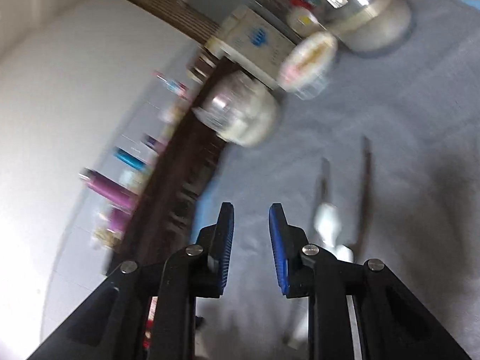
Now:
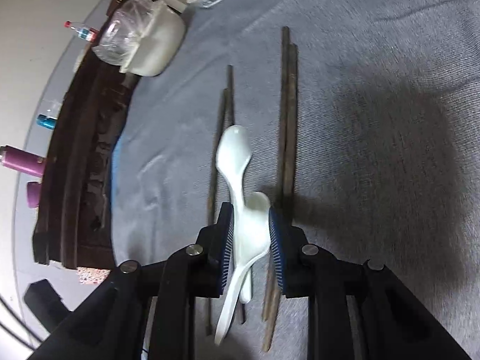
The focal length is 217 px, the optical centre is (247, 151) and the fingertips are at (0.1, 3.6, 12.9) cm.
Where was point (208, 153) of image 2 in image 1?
[307, 221]
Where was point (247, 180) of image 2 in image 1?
[336, 242]
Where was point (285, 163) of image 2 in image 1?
[361, 233]
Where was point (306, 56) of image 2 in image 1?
[378, 163]
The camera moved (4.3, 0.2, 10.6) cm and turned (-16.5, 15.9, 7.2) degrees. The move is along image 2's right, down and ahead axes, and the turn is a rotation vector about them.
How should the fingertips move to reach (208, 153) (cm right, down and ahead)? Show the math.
Match in image 1: (307, 221)
Lens distortion: too large to triangulate
Estimated depth ≈ 20.9 cm
Right of the camera = (x − centre x) × depth ÷ focal length = (208 − 247) × 20.9 ÷ 217 = -3.8 cm
Down from the camera = (y − centre y) × depth ÷ focal length = (153 − 151) × 20.9 ÷ 217 = 0.2 cm
Offset = (right, down, depth) − fingertips = (-3.8, 0.2, 20.9) − (0.1, 3.6, 12.9) = (-3.9, -3.4, 8.0) cm
Between the fingers? no
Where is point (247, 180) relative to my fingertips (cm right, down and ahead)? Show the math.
Match in image 1: (336, 242)
Lens distortion: too large to triangulate
Estimated depth ≈ 16.4 cm
Right of the camera = (x − centre x) × depth ÷ focal length = (247 − 247) × 16.4 ÷ 217 = 0.0 cm
Down from the camera = (y − centre y) × depth ÷ focal length = (180 − 151) × 16.4 ÷ 217 = 2.2 cm
Offset = (right, down, depth) − fingertips = (0.0, 2.2, 16.4) − (0.1, 3.6, 12.9) = (-0.1, -1.4, 3.5) cm
Between the fingers? no
